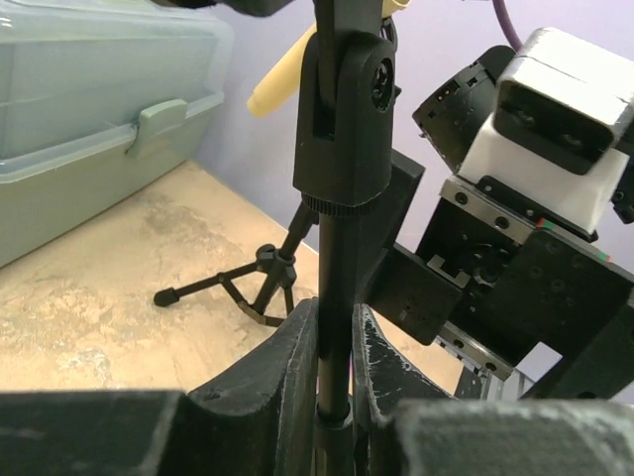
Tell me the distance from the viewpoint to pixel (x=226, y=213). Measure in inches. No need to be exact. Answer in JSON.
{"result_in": 25}
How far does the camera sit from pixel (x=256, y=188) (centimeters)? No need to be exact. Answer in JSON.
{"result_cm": 74}
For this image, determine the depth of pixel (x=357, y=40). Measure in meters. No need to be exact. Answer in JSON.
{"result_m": 0.09}
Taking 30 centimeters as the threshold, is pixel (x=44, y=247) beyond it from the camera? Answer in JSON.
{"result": true}
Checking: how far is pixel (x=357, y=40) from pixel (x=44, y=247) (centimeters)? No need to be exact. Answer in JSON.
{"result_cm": 43}
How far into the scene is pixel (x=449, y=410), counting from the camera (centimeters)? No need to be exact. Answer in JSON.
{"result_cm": 3}
